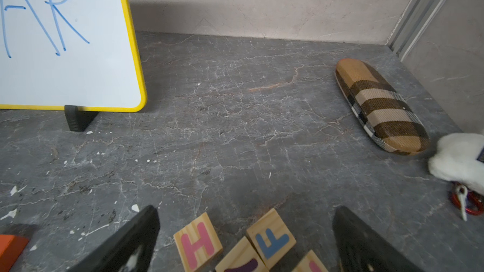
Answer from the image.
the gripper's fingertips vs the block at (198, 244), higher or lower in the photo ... higher
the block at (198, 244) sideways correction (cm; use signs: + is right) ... -4.1
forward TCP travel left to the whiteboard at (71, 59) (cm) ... 14.1
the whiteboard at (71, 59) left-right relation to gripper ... left
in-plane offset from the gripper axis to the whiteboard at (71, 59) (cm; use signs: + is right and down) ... [-20.2, -4.5]
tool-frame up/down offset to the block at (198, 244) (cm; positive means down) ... 6.4
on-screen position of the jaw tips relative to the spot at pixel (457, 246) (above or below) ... above
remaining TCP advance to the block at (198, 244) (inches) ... 0.8
